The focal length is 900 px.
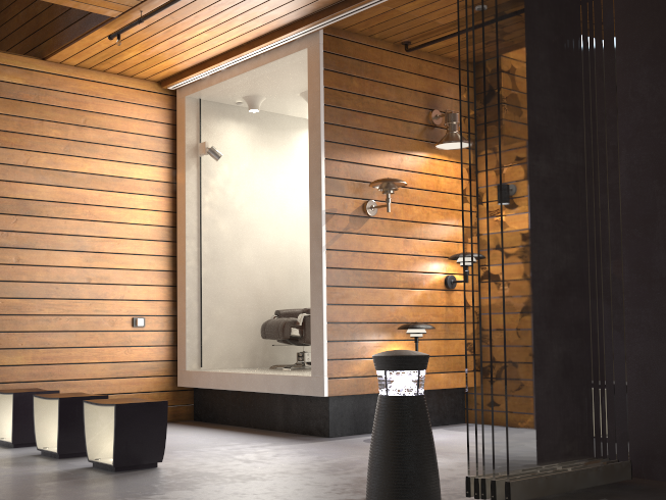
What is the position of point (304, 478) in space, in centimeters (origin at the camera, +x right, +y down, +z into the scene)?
(-15, 123, 484)

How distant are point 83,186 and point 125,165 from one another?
0.46 meters

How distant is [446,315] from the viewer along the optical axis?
740 cm

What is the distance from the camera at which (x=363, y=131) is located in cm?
695

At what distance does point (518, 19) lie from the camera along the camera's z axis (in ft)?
14.0

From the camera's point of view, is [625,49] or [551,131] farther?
[625,49]

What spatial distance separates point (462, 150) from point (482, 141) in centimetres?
10

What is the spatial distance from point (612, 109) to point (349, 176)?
8.10 feet

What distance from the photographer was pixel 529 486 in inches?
159

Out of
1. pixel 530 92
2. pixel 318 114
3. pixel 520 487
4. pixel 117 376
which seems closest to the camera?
pixel 520 487

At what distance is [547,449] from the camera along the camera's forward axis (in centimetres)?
415

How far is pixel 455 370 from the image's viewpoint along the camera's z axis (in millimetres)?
7423

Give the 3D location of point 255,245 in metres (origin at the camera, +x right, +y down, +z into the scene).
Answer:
(-0.73, -0.04, 8.50)

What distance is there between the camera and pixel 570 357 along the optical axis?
433cm

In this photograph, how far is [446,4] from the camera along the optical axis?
6.41m

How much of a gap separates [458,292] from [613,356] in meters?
2.99

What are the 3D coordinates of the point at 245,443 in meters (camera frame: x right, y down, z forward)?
(-0.63, 1.38, 6.40)

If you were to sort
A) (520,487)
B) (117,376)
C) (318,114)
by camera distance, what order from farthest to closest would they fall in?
(117,376), (318,114), (520,487)

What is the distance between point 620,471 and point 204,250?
4567 millimetres

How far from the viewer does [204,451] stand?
597 cm

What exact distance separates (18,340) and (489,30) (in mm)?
4651

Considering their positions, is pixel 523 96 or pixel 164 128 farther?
pixel 164 128
